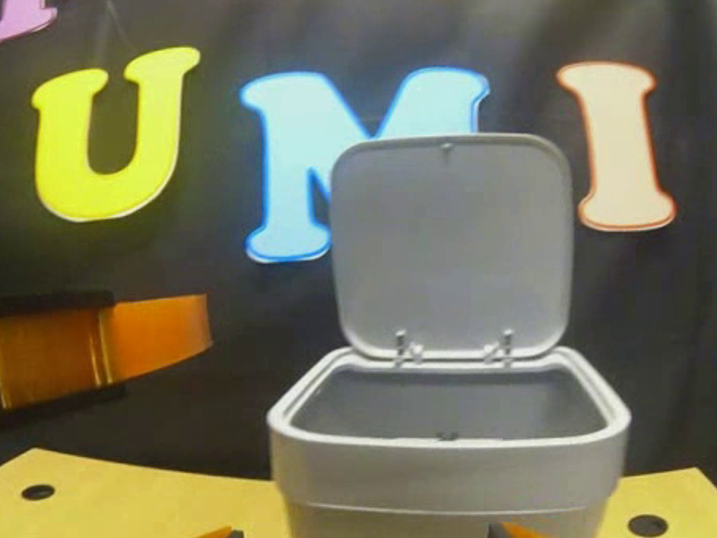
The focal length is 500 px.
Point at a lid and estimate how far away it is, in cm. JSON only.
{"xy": [449, 208], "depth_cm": 39.9}
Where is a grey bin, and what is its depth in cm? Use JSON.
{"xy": [441, 419], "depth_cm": 44.3}
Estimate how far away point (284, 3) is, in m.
0.621
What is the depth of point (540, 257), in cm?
40.4
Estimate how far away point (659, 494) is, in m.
0.614
